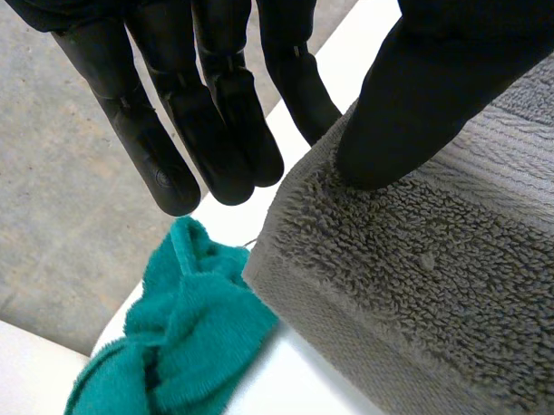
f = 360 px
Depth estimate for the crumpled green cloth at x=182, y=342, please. The crumpled green cloth at x=182, y=342 sits 24.7 centimetres from the camera.
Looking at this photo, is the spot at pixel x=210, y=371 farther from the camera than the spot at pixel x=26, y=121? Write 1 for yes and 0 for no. 0
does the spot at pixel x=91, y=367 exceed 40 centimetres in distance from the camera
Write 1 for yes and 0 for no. 0
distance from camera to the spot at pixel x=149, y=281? Along the camera's viewing axis, the spot at pixel x=149, y=281 is 32.2 centimetres out.
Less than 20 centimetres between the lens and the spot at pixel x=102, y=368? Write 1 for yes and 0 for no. 0
